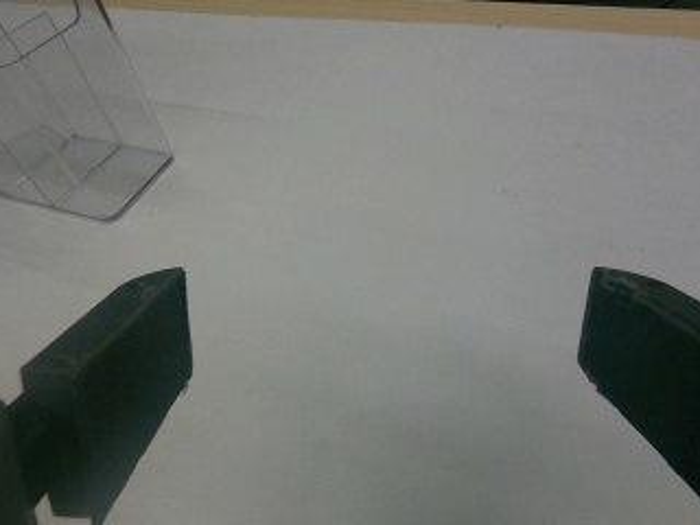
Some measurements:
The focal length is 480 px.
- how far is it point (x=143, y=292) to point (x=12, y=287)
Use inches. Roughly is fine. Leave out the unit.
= 8
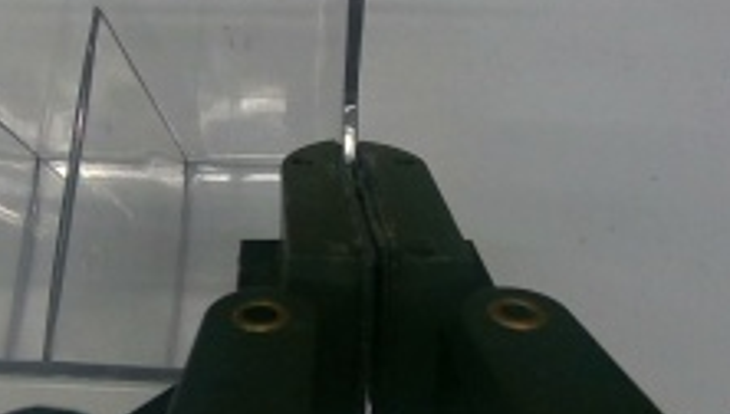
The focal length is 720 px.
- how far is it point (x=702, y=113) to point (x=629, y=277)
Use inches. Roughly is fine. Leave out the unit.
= 2
